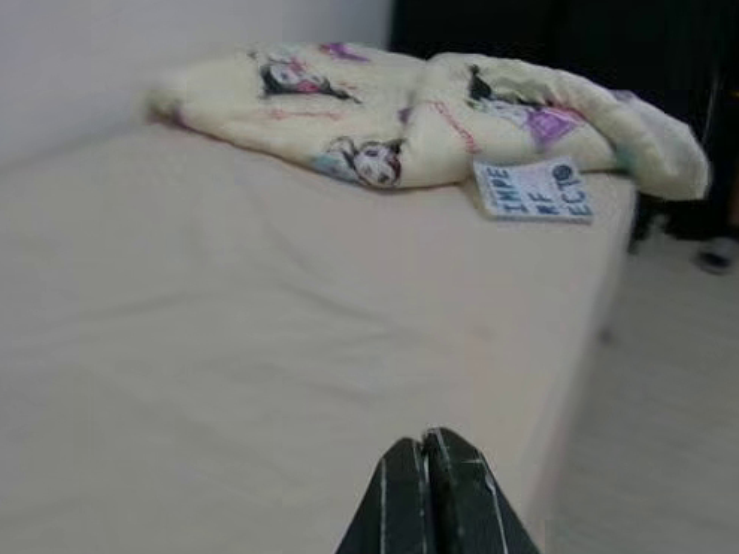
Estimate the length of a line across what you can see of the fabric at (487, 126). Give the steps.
True size ≈ 112.8 cm
Endpoints: (151, 98), (698, 144)
Size in the image = √((698 - 151)² + (144 - 98)²) = 549 px
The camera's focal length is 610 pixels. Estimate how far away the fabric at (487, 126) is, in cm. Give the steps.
Depth = focal length × true size / size in the image = 610 × 112.8 / 549 = 125.3 cm
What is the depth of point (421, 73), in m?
1.309
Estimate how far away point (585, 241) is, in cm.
101.8
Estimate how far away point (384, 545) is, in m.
0.079
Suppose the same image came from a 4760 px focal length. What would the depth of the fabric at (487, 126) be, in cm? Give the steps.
Depth = focal length × true size / size in the image = 4760 × 112.8 / 549 = 978.0 cm
